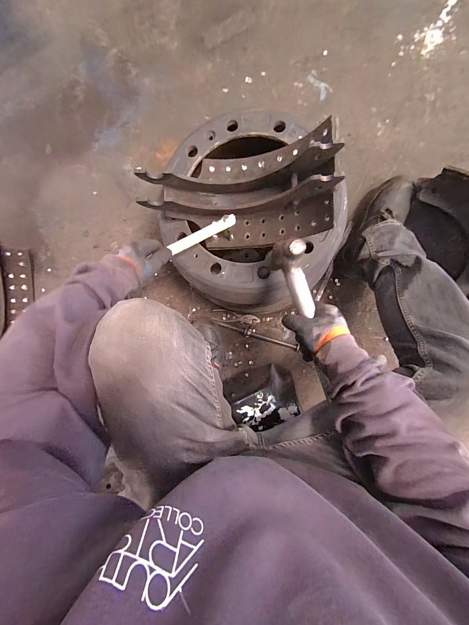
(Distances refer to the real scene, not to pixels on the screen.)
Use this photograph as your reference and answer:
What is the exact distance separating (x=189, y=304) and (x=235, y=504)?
2.073ft

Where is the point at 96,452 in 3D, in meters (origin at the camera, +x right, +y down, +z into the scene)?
(-0.167, 0.169, 0.318)

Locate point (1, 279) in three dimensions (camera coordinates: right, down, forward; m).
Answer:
(-0.713, -0.100, 0.808)

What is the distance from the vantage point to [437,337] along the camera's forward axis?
44.1 cm

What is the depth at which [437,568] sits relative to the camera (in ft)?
0.784

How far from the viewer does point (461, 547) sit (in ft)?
0.897

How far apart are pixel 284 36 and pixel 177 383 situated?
1158 millimetres

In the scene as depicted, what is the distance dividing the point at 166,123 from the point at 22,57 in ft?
2.181

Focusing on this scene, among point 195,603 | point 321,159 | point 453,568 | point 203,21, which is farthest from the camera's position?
point 203,21

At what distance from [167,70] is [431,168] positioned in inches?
36.01

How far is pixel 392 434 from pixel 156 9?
1.449 metres

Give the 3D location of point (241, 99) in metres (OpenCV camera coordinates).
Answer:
(0.022, -0.709, 0.878)

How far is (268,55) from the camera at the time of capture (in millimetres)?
874

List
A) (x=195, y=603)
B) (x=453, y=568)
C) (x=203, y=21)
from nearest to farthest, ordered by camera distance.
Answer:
(x=195, y=603) < (x=453, y=568) < (x=203, y=21)

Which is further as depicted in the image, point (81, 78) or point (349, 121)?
point (81, 78)

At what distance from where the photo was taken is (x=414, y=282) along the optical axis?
522 millimetres

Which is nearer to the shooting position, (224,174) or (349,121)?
(224,174)

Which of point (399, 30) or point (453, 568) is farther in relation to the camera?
point (399, 30)

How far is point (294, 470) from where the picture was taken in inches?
14.44

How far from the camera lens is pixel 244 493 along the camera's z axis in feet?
0.922

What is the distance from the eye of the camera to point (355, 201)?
2.663 feet

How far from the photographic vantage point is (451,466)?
317mm

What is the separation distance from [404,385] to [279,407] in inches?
10.69
